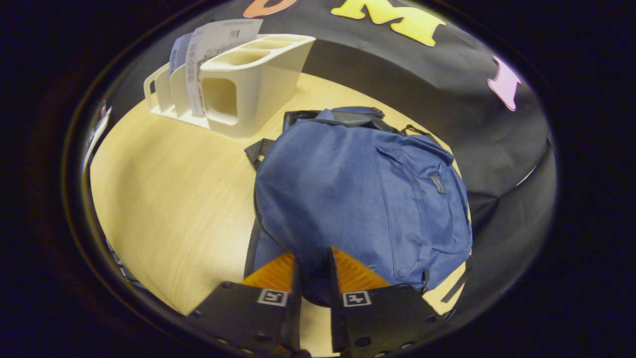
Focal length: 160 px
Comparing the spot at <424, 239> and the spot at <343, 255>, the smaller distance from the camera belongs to the spot at <343, 255>.
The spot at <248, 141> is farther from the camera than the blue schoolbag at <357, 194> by 4.3cm.
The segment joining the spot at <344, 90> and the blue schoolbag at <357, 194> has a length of 50.4cm.
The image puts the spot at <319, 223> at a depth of 15.7cm.
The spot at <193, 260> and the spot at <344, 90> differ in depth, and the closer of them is the spot at <193, 260>.
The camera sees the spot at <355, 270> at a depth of 10.4cm.
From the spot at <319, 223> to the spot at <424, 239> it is 14.5cm.
